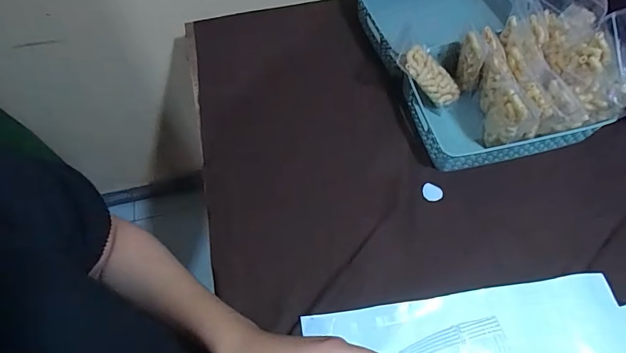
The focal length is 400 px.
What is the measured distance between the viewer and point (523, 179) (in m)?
0.83

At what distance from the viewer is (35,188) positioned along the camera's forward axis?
275 millimetres

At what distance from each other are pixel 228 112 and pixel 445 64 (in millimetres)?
444

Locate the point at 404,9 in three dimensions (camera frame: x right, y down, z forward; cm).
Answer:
(22.9, -41.9, 101.1)

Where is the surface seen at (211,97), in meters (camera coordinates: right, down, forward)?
(-0.205, -0.159, 0.815)

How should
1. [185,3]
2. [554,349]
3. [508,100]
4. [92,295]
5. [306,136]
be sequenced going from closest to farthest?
1. [92,295]
2. [554,349]
3. [508,100]
4. [306,136]
5. [185,3]

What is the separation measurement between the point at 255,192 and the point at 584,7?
2.287 ft

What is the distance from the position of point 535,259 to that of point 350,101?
42.8cm

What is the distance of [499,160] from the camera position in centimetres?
72.1

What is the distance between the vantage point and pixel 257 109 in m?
0.82

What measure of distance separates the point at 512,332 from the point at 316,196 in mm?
438

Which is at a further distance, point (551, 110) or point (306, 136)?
point (306, 136)

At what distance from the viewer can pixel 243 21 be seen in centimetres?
93.8

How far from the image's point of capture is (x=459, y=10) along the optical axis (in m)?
1.02

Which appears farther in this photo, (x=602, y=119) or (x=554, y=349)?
(x=602, y=119)

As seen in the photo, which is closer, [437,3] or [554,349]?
[554,349]

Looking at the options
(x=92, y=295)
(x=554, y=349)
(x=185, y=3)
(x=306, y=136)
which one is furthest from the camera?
(x=185, y=3)

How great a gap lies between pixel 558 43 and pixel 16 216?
0.80m

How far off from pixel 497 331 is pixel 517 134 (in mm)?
318

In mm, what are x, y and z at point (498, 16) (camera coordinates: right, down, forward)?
(467, -404, 1014)

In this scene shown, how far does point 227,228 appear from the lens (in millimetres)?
880

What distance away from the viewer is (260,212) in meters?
0.88

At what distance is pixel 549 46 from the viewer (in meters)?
0.71
